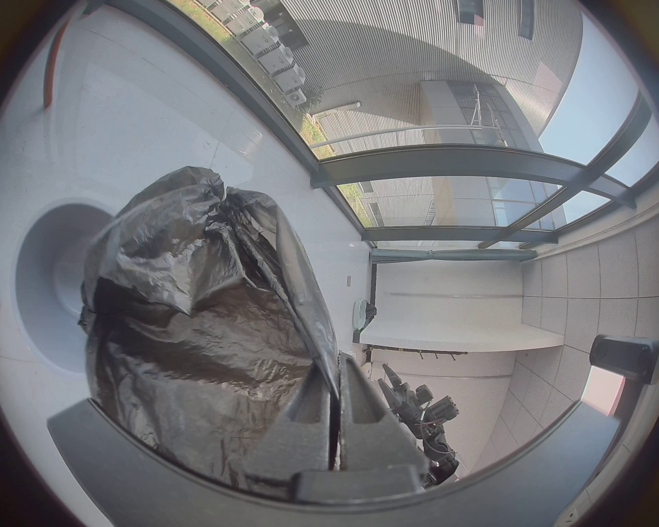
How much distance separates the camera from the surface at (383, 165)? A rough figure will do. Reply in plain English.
About 39 inches from the camera.
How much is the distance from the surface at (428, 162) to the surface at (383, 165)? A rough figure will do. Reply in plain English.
Estimated: 11 inches.
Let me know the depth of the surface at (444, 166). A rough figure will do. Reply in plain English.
38 inches from the camera.
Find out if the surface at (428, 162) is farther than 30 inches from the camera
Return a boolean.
true
